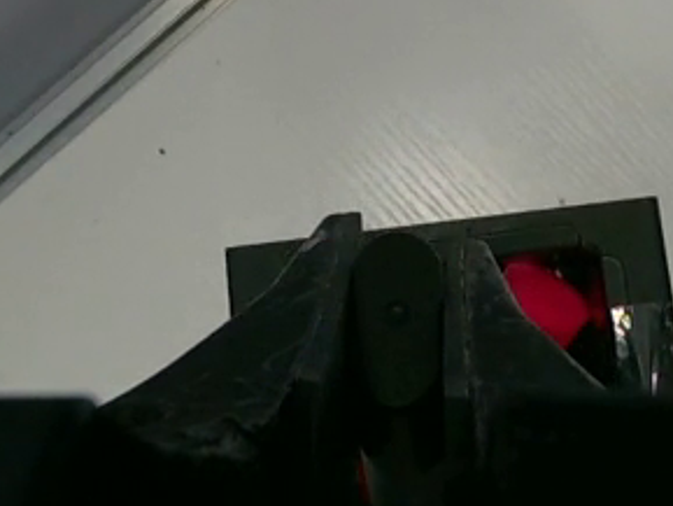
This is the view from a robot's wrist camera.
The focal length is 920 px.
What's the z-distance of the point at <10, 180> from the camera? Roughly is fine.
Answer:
From the lens, the point at <10, 180> is about 0.39 metres away.
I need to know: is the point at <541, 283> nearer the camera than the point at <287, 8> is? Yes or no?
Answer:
Yes
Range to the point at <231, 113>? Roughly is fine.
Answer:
The camera is separated from the point at <231, 113> by 0.37 metres.
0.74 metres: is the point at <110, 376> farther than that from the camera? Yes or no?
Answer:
No
